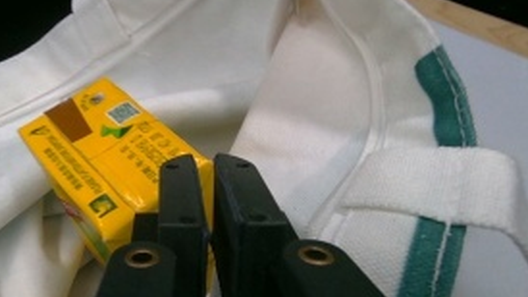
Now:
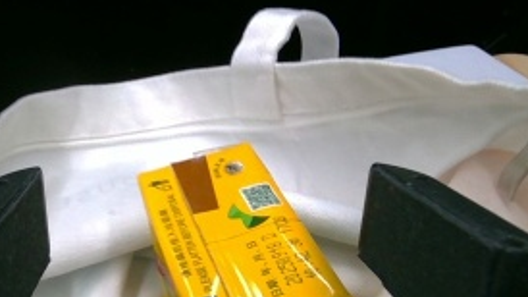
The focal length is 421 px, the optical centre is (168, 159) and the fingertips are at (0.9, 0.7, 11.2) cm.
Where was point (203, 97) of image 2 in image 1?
[63, 55]
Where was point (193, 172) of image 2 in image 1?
[64, 113]
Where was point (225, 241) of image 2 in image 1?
[103, 153]
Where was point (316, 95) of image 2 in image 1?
out of view
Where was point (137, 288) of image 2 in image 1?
[57, 239]
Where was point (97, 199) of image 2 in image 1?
out of view
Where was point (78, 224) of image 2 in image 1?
out of view
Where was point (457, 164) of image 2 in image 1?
[281, 20]
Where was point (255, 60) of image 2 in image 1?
out of view
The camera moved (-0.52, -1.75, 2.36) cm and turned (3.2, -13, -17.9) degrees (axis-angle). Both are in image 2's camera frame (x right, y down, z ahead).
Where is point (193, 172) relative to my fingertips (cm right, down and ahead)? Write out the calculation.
Same point in image 1: (64, 113)
Lens distortion: small
Corrected for the turn = (64, 113) rotated by (-3.2, 13, 17.9) degrees = (175, 123)
Parallax in y = 123 - 172 = -49 px
Pixels from centre = 123 - 159 = -36 px
Depth = (focal length * move down - pixels from centre * move ahead) / parallax = (421 * (-1.75) - (-36) * 2.36) / (-49) = (-736.75 - (-84.96)) / (-49) = -651.79 / (-49) = 13.3 cm
Right of the camera = (x - centre x) * depth / focal length = (193 - 168) * 13.3 / 421 = 0.8 cm
Down from the camera = (y - centre y) * depth / focal length = (172 - 159) * 13.3 / 421 = 0.4 cm
Offset = (right, down, depth) - fingertips = (0.8, 0.4, 13.3) - (0.9, 0.7, 11.2) = (-0.1, -0.3, 2.1) cm
Between the fingers? no
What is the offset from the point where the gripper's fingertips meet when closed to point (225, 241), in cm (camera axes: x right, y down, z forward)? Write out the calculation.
Same point in image 1: (103, 153)
Lens distortion: small
Corrected for the turn = (103, 153) rotated by (-3.2, 13, 17.9) degrees = (199, 171)
Parallax in y = 171 - 241 = -70 px
Pixels from centre = 171 - 159 = 12 px
Depth = (focal length * move down - pixels from centre * move ahead) / parallax = (421 * (-1.75) - 12 * 2.36) / (-70) = (-736.75 - 28.32) / (-70) = -765.07 / (-70) = 10.9 cm
Right of the camera = (x - centre x) * depth / focal length = (225 - 168) * 10.9 / 421 = 1.5 cm
Down from the camera = (y - centre y) * depth / focal length = (241 - 159) * 10.9 / 421 = 2.1 cm
Offset = (right, down, depth) - fingertips = (1.5, 2.1, 10.9) - (0.9, 0.7, 11.2) = (0.6, 1.4, -0.3) cm
Between the fingers? maybe
